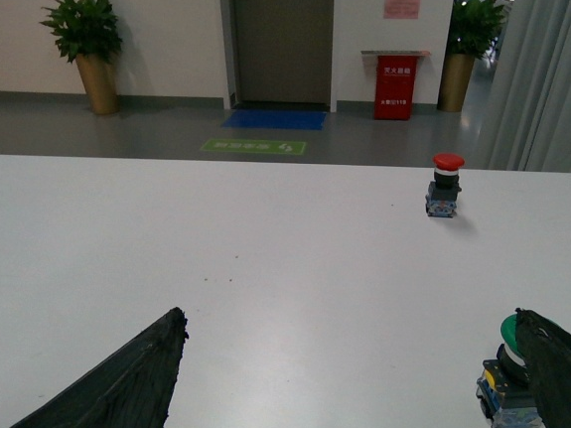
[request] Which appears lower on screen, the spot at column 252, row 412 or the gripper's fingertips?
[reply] the spot at column 252, row 412
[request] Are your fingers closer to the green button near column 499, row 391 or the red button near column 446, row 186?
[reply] the green button
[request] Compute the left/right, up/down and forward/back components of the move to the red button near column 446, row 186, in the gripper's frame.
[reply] 0.155 m to the right, 0.123 m down and 0.370 m forward
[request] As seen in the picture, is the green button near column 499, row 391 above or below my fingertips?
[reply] below
